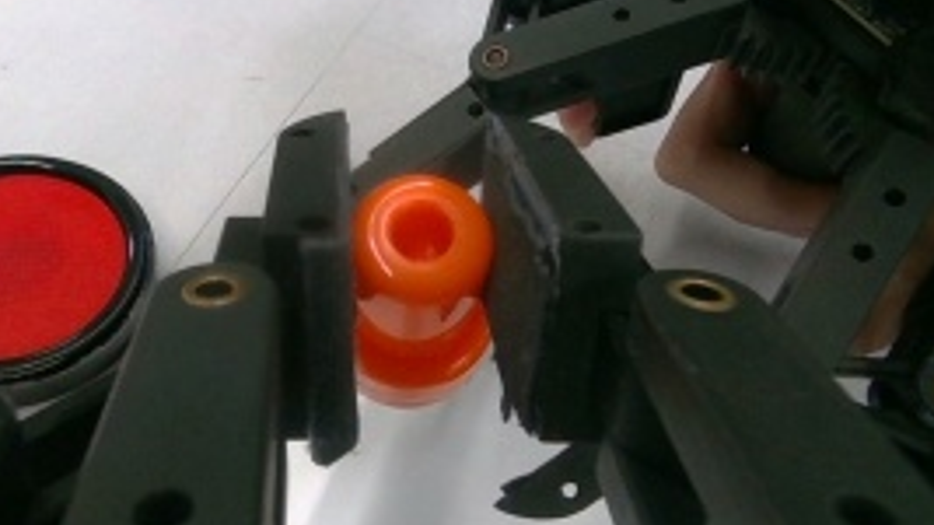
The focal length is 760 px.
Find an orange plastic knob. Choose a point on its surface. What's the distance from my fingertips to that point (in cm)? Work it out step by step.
Where the fingertips would meet: at (397, 219), depth ≈ 10.8 cm
Orange plastic knob: at (421, 232), depth ≈ 10.5 cm
Forward = object depth - fingertip depth = 10.5 - 10.8 = -0.3 cm
Right of the fingertips ≈ 0.3 cm
Down from the fingertips ≈ 0.2 cm
Total distance = √(forward² + right² + down²) = √((-0.3)² + 0.3² + 0.2²) = 0.5 cm
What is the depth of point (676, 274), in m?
0.080
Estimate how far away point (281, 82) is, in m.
0.253
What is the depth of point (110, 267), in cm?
18.9
